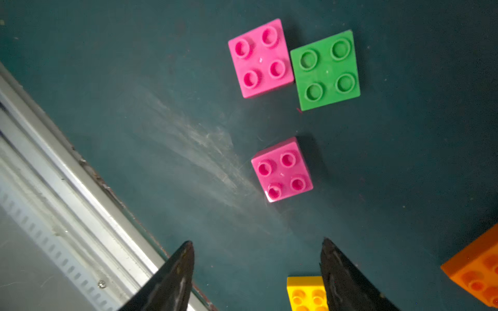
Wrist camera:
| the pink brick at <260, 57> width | 32 mm. |
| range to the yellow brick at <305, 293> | 145 mm. |
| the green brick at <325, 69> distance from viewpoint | 97 mm. |
